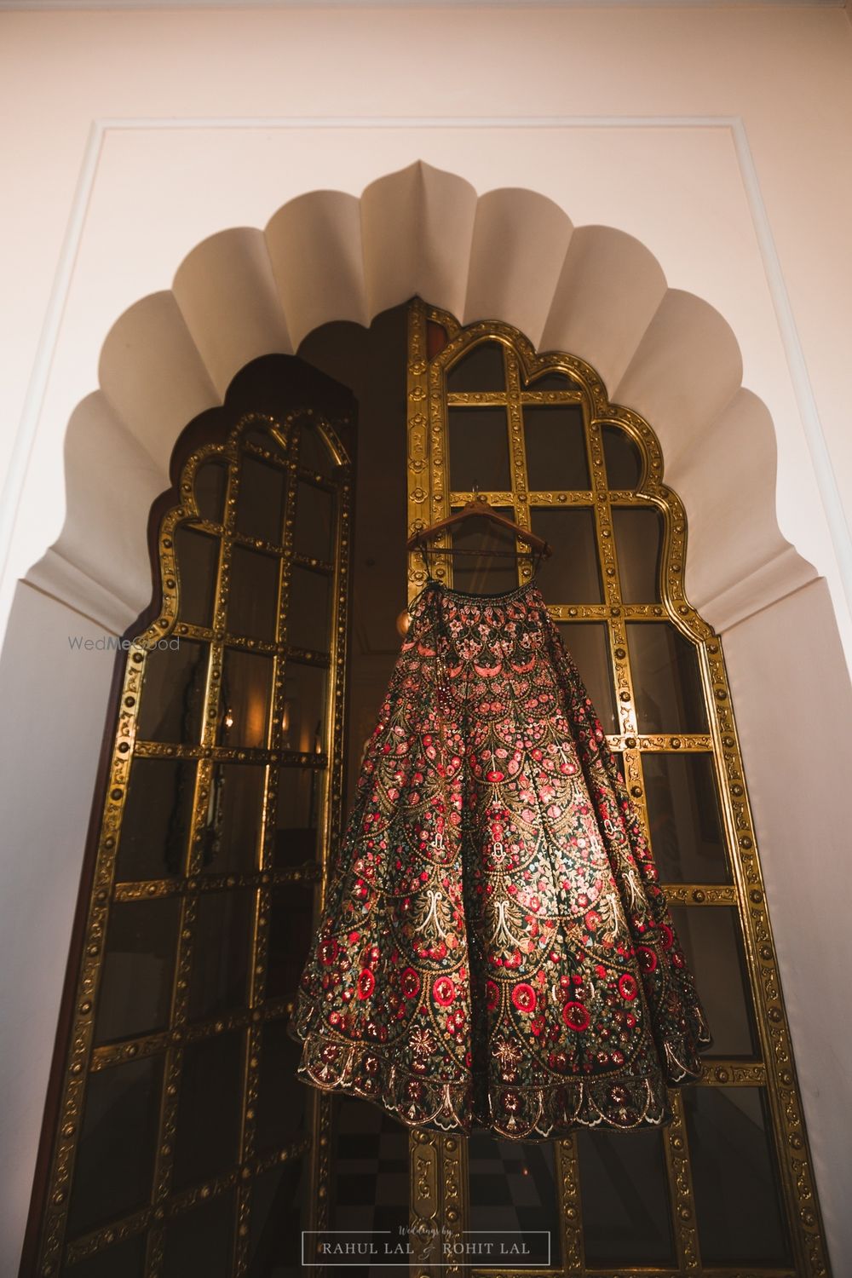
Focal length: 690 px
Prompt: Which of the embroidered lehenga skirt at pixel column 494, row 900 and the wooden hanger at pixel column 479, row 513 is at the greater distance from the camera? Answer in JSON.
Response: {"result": "wooden hanger"}

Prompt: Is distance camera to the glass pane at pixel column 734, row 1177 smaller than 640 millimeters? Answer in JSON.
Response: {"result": false}

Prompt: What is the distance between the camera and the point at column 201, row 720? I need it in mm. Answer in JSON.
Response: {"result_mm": 1862}

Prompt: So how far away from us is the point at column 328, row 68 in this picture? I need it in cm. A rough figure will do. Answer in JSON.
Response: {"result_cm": 181}

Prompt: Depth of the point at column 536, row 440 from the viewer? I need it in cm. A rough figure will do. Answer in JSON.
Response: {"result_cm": 203}

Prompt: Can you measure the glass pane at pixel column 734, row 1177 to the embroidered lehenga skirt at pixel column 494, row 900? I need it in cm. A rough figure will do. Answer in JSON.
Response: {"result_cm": 86}

